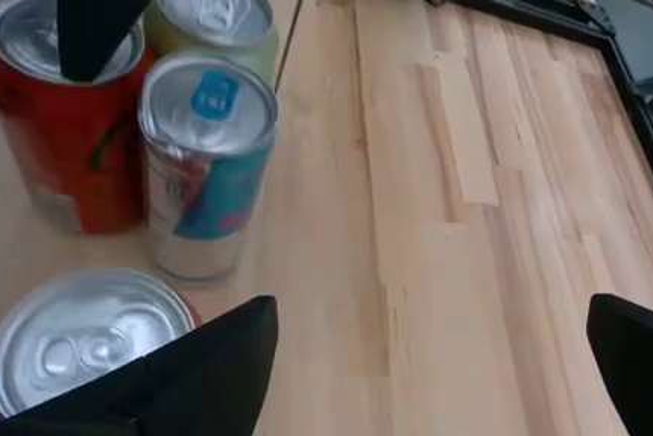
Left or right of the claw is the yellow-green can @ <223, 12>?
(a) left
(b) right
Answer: a
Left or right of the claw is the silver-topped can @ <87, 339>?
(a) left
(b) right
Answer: a
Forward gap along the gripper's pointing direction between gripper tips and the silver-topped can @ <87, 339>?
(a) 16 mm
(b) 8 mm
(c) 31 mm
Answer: c
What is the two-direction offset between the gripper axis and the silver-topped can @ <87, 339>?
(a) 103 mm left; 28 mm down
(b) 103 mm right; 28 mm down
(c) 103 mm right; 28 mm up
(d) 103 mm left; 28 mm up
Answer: a
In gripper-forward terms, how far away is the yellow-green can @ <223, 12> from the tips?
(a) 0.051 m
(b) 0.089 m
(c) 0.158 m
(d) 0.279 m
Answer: c
